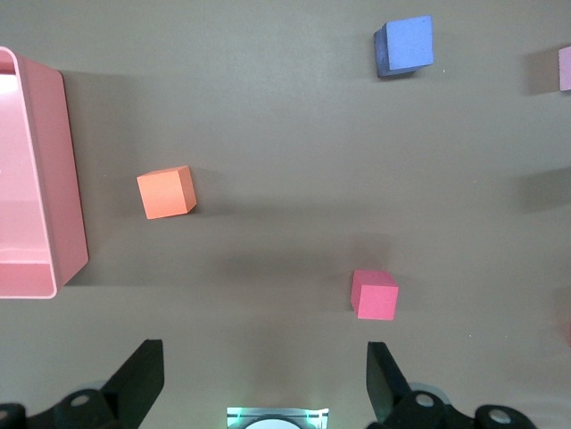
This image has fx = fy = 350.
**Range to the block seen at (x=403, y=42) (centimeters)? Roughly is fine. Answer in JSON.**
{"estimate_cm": 45}

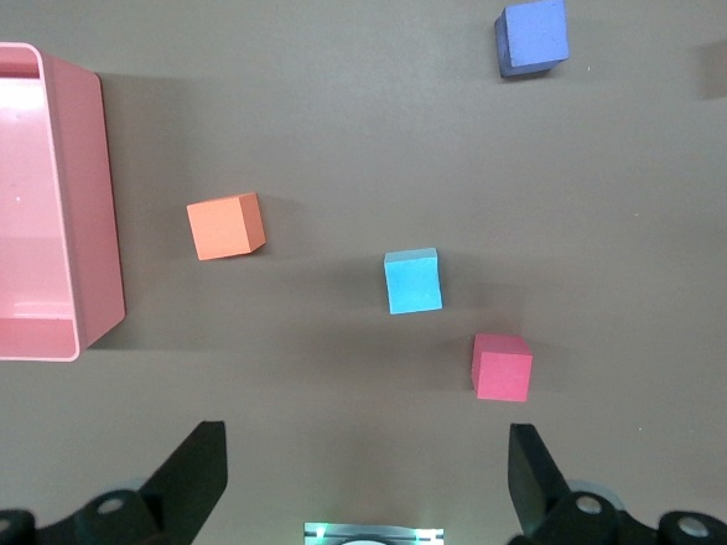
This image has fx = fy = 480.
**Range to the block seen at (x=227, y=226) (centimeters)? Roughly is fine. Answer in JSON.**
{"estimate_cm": 52}

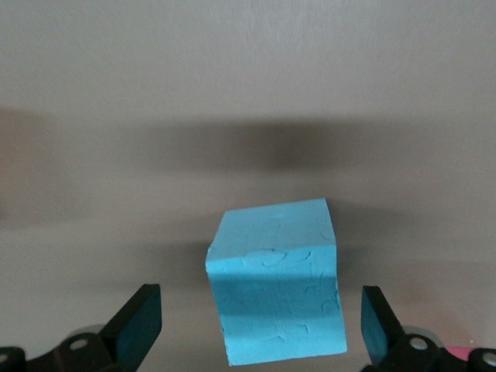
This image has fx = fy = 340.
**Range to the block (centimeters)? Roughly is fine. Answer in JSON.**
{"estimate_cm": 15}

